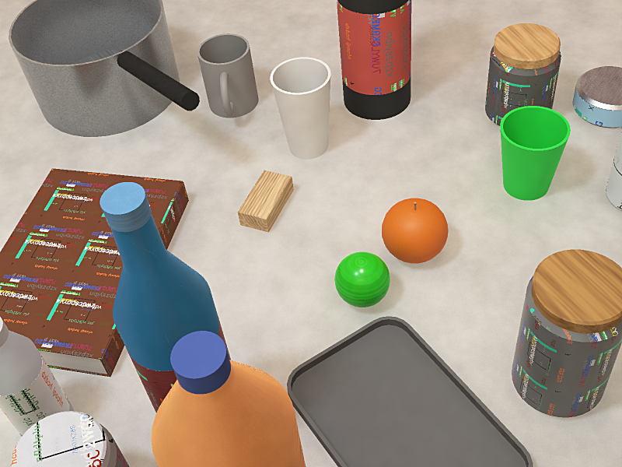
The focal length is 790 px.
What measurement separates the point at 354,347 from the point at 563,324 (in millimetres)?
228

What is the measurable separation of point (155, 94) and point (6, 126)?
214 millimetres

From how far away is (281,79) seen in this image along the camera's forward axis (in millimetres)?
936

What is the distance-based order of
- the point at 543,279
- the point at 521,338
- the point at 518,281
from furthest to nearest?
the point at 518,281
the point at 521,338
the point at 543,279

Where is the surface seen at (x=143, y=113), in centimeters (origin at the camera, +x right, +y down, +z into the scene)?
(-22.0, -15.7, 103.7)

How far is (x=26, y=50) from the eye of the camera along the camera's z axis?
1057 millimetres

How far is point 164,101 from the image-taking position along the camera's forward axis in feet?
3.470

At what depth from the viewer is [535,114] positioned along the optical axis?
877 mm

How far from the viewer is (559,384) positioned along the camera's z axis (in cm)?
67.1

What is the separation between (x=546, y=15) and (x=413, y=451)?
71.0 cm

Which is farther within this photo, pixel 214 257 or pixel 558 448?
pixel 214 257

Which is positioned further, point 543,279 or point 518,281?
point 518,281

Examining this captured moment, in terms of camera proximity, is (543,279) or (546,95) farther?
(546,95)

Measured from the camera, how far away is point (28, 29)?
106.0cm

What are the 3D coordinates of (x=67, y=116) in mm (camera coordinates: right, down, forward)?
(-314, -151, 1019)

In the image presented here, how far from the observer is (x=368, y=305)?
0.794 m

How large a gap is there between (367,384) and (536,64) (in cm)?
41.9

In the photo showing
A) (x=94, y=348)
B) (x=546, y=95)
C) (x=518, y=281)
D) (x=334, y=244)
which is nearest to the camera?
(x=94, y=348)

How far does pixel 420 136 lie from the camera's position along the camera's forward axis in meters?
0.984

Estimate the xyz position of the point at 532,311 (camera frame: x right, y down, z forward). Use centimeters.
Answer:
(18.0, 6.3, 64.2)

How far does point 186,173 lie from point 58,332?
27.4 cm

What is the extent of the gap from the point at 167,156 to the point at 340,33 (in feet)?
0.866

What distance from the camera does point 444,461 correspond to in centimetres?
69.4
